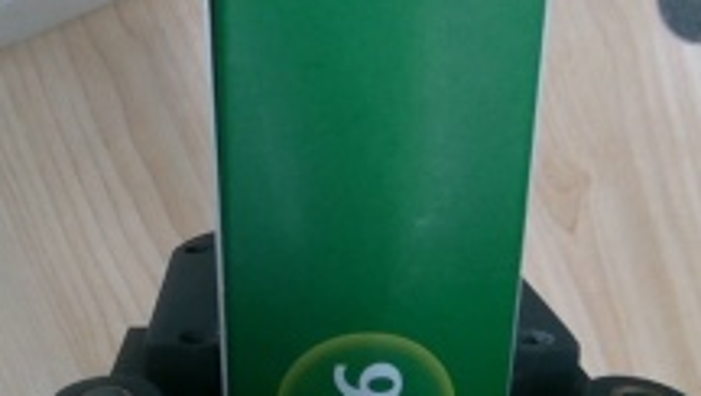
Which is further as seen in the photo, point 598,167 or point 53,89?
point 598,167

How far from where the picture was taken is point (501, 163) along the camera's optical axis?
66 millimetres

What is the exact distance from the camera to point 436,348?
2.72 inches

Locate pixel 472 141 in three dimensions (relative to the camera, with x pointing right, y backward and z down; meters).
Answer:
(0.011, -0.065, -0.005)

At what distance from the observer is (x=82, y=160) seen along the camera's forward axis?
29.6 centimetres

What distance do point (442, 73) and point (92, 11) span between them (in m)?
0.265

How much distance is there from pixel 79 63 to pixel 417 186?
10.35 inches

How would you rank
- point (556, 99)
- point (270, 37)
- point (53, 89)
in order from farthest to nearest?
point (556, 99) > point (53, 89) > point (270, 37)

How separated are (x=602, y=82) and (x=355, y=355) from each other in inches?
12.40

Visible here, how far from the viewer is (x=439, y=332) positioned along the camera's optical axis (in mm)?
69

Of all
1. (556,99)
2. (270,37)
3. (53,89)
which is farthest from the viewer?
(556,99)

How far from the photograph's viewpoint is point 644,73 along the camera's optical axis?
0.357 metres

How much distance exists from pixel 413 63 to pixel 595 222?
31.7 centimetres

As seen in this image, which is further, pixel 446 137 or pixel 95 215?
pixel 95 215

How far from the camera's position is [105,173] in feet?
0.981

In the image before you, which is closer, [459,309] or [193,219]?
[459,309]

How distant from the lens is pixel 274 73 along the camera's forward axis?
0.204 feet

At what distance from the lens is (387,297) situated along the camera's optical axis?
67 mm

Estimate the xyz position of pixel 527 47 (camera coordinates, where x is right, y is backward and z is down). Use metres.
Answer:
(0.015, -0.064, -0.013)

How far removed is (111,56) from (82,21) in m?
0.019

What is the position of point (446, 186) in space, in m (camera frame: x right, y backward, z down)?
(0.008, -0.066, -0.001)

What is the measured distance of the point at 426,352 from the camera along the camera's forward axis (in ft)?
0.227
